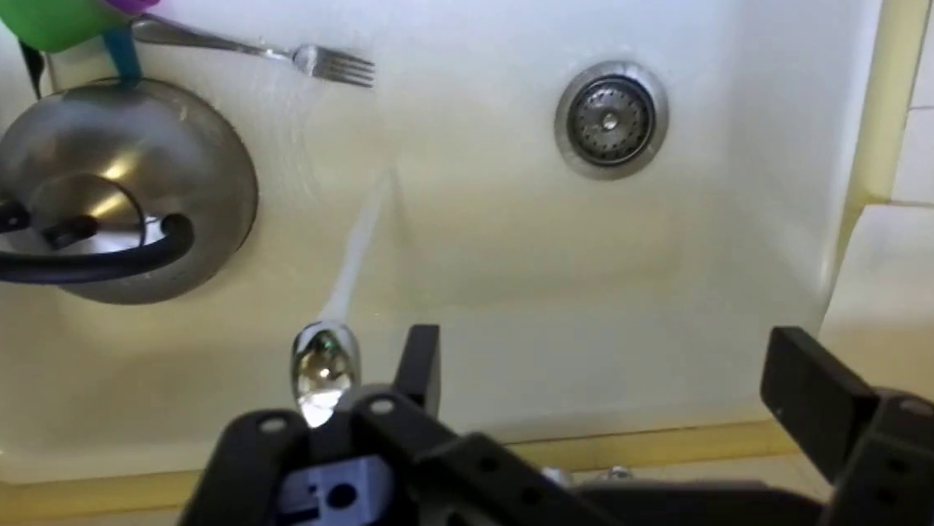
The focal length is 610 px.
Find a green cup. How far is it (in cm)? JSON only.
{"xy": [56, 15], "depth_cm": 46.9}
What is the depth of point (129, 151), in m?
0.471
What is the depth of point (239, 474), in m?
0.094
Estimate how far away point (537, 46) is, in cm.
55.1
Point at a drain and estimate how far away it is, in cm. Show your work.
Location: (611, 121)
Endpoints: (611, 62), (611, 179)
Size in the image = 179 − 62 = 117 px
Real size ≈ 11.0 cm
Depth = focal length × real size / size in the image = 610 × 11.0 / 117 = 57.4 cm
